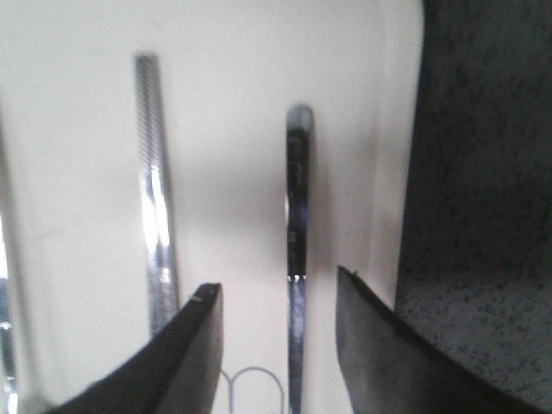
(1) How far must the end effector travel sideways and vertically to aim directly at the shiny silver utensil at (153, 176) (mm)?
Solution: 48 millimeters to the left and 22 millimeters up.
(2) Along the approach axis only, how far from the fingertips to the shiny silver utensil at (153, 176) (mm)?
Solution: 54 millimeters.
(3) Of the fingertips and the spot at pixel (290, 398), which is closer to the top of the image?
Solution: The fingertips.
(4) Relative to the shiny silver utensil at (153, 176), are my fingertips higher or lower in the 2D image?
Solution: Lower.
